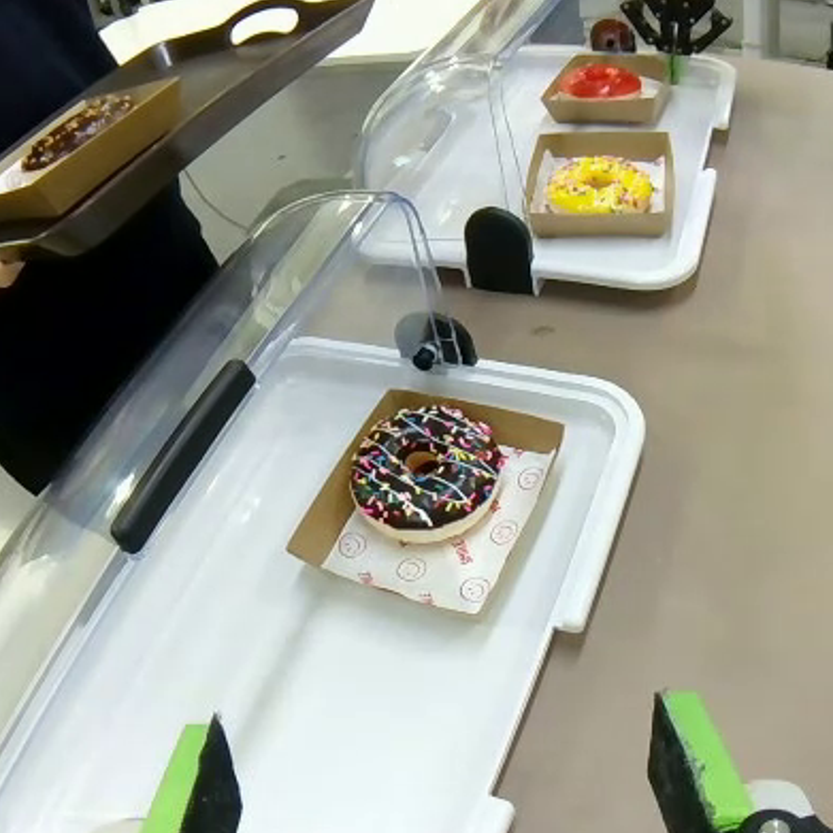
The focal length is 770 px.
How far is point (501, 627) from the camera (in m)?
0.429
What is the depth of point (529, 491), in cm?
46.6
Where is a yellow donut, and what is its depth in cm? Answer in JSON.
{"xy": [601, 184], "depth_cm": 64.0}
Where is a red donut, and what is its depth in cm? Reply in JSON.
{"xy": [591, 82], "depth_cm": 73.9}
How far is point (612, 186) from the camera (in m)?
0.623
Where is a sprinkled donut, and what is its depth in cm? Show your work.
Pixel: (427, 467)
Edges: (363, 443), (485, 504)
Span in the image = sqrt((485 - 363)**2 + (504 - 443)**2) = 136 px
True span ~ 8.8 cm
Distance = focal length * true span / span in the image = 770 * 8.8 / 136 = 49.8 cm
